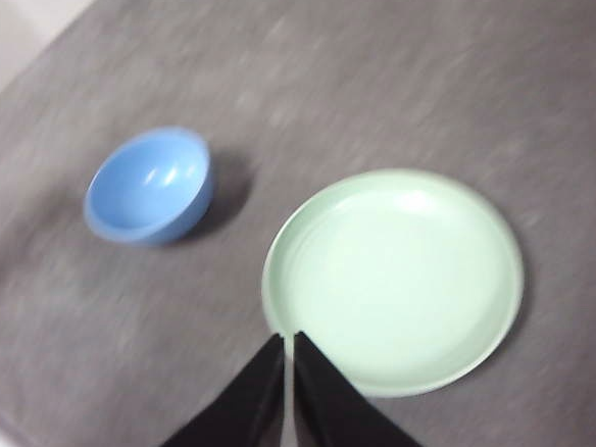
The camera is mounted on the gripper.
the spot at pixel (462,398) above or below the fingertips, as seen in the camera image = below
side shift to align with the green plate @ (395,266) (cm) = 9.3 to the right
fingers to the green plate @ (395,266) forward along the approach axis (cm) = 25.4
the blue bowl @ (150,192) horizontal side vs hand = left
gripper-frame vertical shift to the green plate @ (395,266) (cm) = 9.4 down
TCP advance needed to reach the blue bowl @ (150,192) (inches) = 15.6
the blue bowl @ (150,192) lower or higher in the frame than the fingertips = higher
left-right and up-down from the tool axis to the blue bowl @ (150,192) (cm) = 15.3 to the left, then 6.8 down
